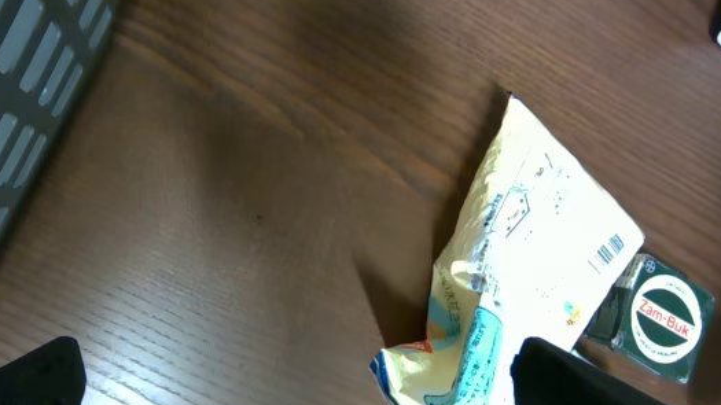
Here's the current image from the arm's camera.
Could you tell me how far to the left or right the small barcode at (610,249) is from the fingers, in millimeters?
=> Right 189 millimeters.
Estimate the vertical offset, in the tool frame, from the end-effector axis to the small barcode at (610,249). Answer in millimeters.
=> Down 67 millimeters.
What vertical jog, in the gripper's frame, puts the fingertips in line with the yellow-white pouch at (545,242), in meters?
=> Down 0.055 meters.
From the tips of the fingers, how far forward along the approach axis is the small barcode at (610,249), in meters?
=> 0.156 meters.
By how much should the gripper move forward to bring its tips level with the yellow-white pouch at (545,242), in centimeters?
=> 14.4 centimeters.
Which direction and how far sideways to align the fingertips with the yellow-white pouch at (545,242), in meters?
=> Right 0.141 meters.
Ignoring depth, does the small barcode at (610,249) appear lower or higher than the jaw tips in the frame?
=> Higher.
